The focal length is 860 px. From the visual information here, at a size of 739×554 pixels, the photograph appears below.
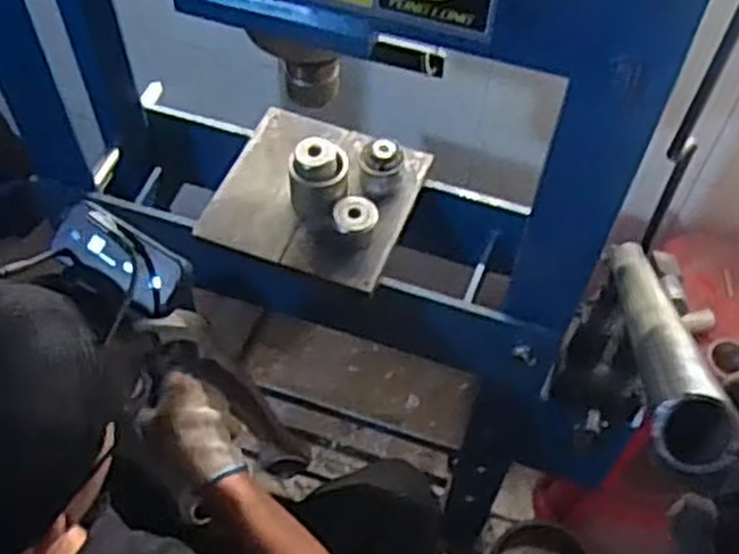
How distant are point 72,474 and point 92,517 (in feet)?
0.61

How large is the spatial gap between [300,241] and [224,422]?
19.6 centimetres

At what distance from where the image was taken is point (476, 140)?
4.054 ft

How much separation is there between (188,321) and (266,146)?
20.8 centimetres

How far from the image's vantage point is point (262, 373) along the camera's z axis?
1.50 m

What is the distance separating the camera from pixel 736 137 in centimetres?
109.9

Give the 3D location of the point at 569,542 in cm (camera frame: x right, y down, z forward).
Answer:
(31.5, 41.9, 134.6)

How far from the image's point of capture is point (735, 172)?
1112 mm

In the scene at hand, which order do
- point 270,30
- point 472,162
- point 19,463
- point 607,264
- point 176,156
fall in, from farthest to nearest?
point 472,162
point 176,156
point 607,264
point 270,30
point 19,463

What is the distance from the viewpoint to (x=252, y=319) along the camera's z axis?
149.7 cm

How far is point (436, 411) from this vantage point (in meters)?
1.48

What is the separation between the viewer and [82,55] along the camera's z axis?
0.92 m

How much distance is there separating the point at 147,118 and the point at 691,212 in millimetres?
716

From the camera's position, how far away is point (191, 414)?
2.679 ft

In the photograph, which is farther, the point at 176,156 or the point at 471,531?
the point at 471,531

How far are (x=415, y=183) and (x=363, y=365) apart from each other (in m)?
0.66

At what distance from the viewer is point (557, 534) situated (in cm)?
135.4

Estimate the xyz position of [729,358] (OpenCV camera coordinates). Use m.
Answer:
(0.438, 0.100, 1.039)

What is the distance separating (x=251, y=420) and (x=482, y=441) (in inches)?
13.25

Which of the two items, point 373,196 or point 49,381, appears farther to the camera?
point 373,196

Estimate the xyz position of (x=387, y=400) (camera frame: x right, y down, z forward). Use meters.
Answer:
(0.031, 0.216, 1.492)

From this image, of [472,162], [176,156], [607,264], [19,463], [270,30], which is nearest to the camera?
[19,463]

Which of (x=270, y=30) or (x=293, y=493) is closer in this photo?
(x=270, y=30)
